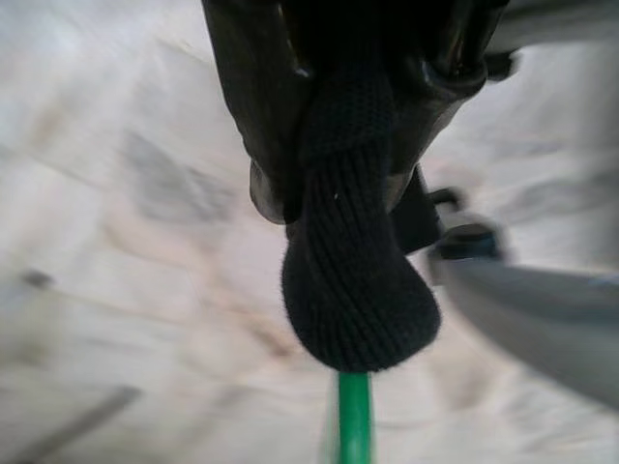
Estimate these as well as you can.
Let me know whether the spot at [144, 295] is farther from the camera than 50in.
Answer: no
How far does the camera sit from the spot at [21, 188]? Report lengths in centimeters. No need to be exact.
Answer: 81cm
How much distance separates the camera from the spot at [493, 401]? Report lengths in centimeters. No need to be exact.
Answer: 94cm
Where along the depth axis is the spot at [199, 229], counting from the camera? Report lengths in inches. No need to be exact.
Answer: 33in
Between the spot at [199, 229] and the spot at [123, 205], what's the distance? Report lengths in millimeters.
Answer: 167mm
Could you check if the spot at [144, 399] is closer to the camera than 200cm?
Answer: yes
